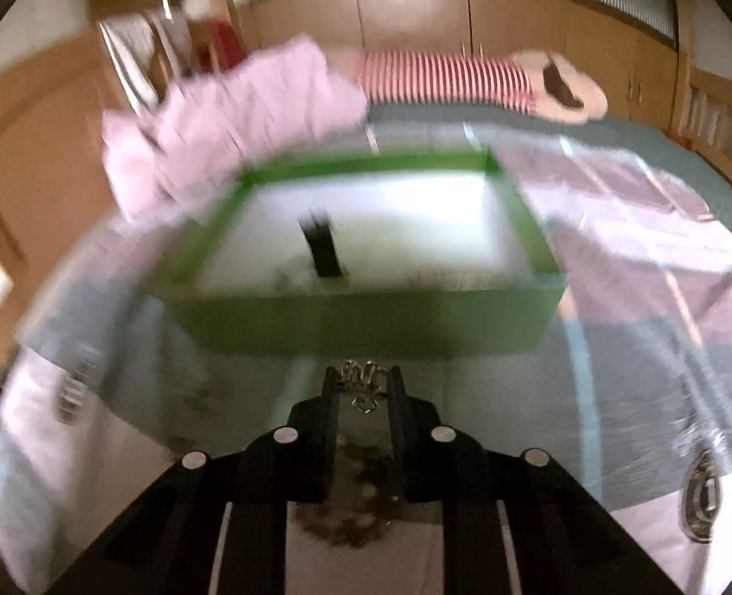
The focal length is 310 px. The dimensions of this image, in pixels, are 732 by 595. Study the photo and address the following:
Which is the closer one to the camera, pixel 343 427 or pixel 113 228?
pixel 343 427

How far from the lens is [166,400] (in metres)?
0.201

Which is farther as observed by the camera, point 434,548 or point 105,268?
point 105,268

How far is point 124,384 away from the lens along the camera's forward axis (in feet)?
0.690

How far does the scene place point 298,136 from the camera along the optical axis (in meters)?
0.498

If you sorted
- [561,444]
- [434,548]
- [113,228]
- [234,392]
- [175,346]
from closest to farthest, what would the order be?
[434,548], [561,444], [234,392], [175,346], [113,228]

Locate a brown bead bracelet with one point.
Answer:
(354,518)

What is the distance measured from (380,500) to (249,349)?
0.143m

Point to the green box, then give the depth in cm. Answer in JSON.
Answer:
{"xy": [370, 328], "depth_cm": 18.6}

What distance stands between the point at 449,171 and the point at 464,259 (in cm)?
10.6

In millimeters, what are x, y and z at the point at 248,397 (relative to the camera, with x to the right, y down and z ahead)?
(-85, 71, 201)

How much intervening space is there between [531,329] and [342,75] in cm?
62.4

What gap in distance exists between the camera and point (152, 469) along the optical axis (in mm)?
160

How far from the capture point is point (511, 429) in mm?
165

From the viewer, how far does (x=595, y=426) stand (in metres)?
0.150

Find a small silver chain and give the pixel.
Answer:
[362,377]

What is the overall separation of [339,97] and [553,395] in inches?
23.36

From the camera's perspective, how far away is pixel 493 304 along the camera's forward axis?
0.163 metres

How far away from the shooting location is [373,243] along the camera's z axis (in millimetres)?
301

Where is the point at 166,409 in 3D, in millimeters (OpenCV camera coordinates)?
(-159, 89, 195)
